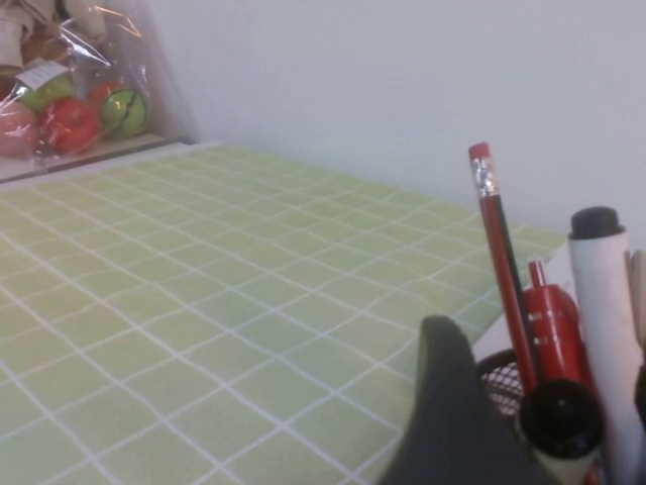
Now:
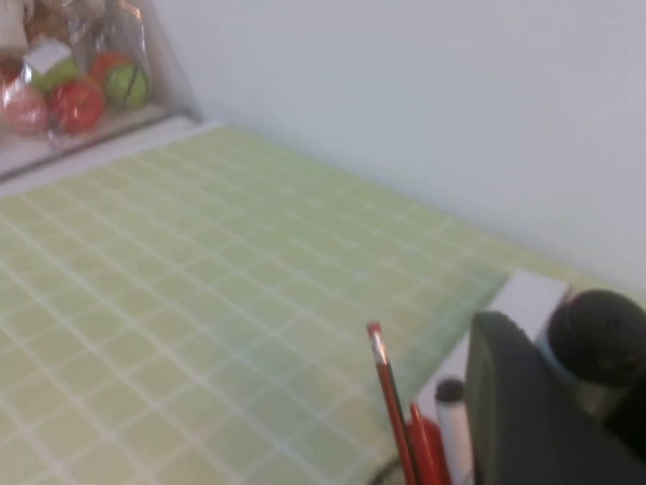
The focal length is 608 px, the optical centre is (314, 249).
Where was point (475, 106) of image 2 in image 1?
[504, 71]
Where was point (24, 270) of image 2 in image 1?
out of view
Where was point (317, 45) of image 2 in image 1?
[324, 36]
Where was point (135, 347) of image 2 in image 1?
[104, 323]
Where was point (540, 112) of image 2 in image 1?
[580, 63]
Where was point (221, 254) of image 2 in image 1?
[215, 240]
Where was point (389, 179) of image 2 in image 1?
[405, 176]
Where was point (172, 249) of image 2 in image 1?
[158, 237]
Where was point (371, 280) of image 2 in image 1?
[392, 262]
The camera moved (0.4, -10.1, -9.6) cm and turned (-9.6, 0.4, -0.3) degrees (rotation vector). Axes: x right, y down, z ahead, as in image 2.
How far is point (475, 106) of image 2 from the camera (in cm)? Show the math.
Match in image 1: (504, 71)
Lens distortion: small
Corrected for the turn = (504, 71) rotated by (9.6, -0.4, 0.3) degrees = (513, -45)
Disparity in y = -45 - 106 = -151 px
Pixels from centre = -45 - 249 = -294 px
Depth = (focal length · move down - pixels from centre · move ahead) / disparity = (608 · (-10.1) - (-294) · (-9.6)) / (-151) = (-6140.8 - 2822.4) / (-151) = -8963.2 / (-151) = 59.4 cm
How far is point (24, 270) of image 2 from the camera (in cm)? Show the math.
Match in image 1: out of view, so can't triangulate
Depth by eye ≈ 59.4 cm
